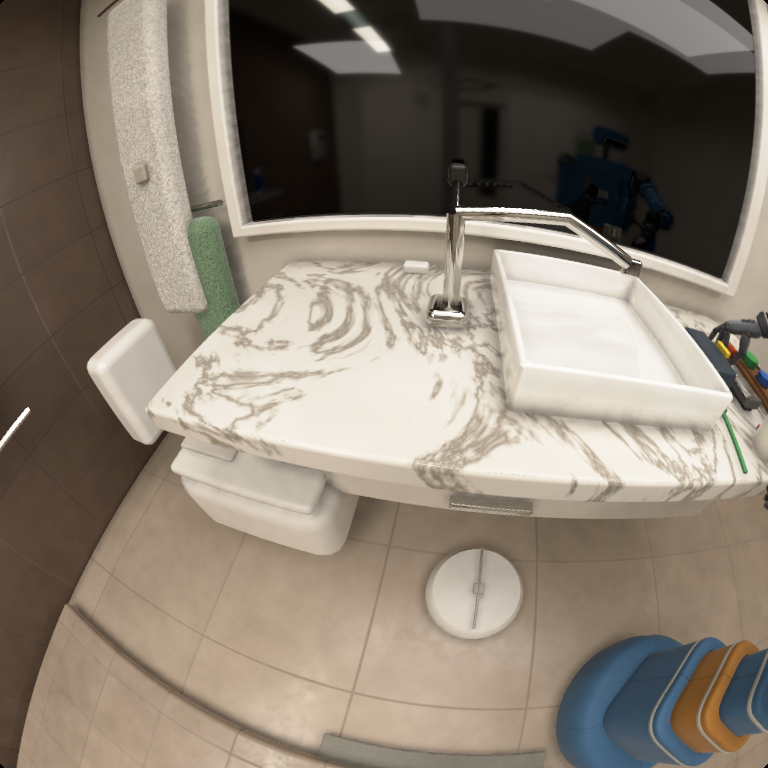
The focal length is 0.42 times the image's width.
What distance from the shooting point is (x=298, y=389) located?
530mm

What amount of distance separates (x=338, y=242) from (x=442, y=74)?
23.13 inches

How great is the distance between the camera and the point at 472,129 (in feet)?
1.99

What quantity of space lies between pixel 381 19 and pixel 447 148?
409 millimetres

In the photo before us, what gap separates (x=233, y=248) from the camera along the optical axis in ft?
3.32

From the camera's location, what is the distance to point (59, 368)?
89.4 centimetres

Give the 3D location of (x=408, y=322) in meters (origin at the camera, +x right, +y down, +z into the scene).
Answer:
(0.052, -0.129, 0.675)

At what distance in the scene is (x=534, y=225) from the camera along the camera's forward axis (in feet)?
2.41

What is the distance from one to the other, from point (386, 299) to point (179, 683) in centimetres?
153.5

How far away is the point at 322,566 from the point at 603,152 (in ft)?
5.30

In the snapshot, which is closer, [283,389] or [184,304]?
[283,389]

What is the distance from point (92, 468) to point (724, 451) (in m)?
2.18

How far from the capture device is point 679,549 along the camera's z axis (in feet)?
3.06

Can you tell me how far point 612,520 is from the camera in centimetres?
113.3

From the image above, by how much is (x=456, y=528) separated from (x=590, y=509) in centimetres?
57.6

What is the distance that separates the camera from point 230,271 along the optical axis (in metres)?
1.00

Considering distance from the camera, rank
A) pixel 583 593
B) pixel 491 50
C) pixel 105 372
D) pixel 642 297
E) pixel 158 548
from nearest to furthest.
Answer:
pixel 491 50, pixel 642 297, pixel 105 372, pixel 583 593, pixel 158 548

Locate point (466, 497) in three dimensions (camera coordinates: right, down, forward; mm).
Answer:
(225, 309, 832)

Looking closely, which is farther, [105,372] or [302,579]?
[302,579]

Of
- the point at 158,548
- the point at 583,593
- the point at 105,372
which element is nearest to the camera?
the point at 105,372

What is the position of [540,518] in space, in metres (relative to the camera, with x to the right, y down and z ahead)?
(0.670, 0.576, 1.202)

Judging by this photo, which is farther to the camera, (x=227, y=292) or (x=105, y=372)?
(x=227, y=292)

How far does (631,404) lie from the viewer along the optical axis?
16.10 inches
